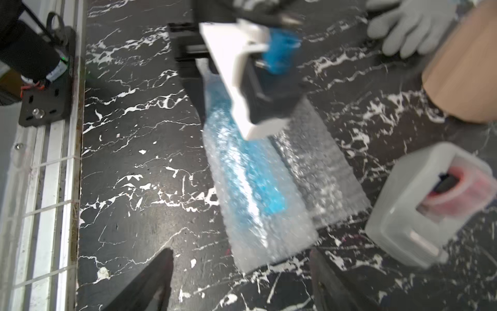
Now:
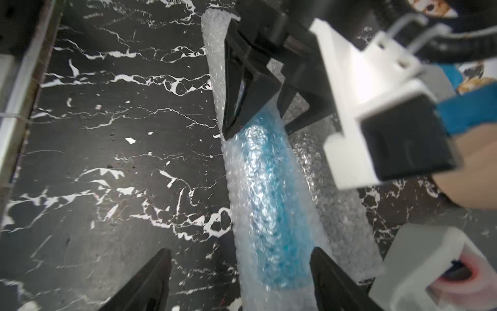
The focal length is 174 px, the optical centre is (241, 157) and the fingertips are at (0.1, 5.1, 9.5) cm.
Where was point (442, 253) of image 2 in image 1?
[427, 171]
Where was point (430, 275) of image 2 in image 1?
[418, 194]
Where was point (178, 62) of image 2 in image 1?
[165, 84]
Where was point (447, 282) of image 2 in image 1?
[436, 196]
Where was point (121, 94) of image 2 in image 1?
[130, 122]
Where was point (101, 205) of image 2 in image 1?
[132, 200]
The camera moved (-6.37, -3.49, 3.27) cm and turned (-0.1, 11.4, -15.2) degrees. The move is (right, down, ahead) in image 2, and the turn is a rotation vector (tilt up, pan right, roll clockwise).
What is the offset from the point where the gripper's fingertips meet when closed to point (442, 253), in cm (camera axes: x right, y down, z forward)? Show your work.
In image 1: (427, 171)
Lens distortion: small
Without the rotation = (427, 171) rotated by (0.1, -11.4, 15.2) degrees = (357, 205)
Disparity in x = 357 - 442 = -85 px
Pixels from centre = 357 - 241 = 116 px
Depth = (focal length * move right - pixels from centre * move ahead) / disparity = (174 * (-6.37) - 116 * 3.27) / (-85) = (-1108.38 - 379.32) / (-85) = -1487.7 / (-85) = 17.5 cm
Right of the camera: about 20.3 cm
Down from the camera: about 8.9 cm
From the fingertips = (right, down, depth) - fingertips = (20.3, 8.9, 17.5) - (0.1, 5.1, 9.5) = (20.2, 3.8, 8.0) cm
Between the fingers? no
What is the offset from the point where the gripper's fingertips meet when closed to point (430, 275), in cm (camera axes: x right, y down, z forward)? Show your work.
In image 1: (418, 194)
Lens distortion: small
Without the rotation = (418, 194) rotated by (0.1, -11.4, 15.2) degrees = (346, 223)
Disparity in x = 346 - 430 = -84 px
Pixels from centre = 346 - 241 = 105 px
Depth = (focal length * move right - pixels from centre * move ahead) / disparity = (174 * (-6.37) - 105 * 3.27) / (-84) = (-1108.38 - 343.35) / (-84) = -1451.73 / (-84) = 17.3 cm
Right of the camera: about 18.9 cm
Down from the camera: about 10.9 cm
From the fingertips = (right, down, depth) - fingertips = (18.9, 10.9, 17.3) - (0.1, 5.1, 9.5) = (18.8, 5.8, 7.8) cm
Between the fingers? no
